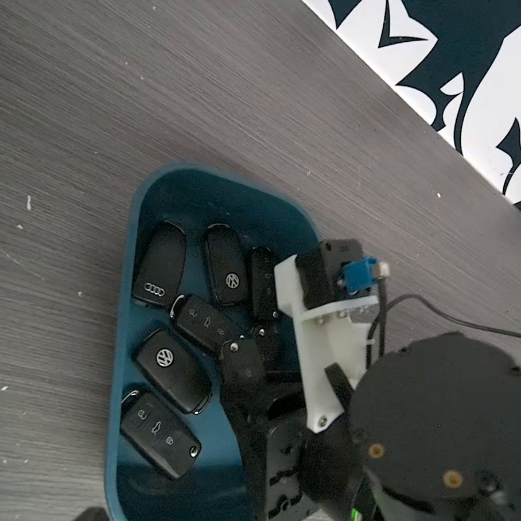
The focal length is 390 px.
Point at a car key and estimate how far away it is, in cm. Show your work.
Pixel: (165, 359)
Edge pixels: (144, 342), (207, 402)
Span in pixels = √((207 − 144)² + (402 − 342)²) = 87 px
Real span ≈ 6.6 cm
Depth = focal length × real span / span in pixels = 390 × 6.6 / 87 = 29.6 cm
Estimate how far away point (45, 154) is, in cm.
28.3
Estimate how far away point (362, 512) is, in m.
0.174
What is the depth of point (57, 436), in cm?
25.9
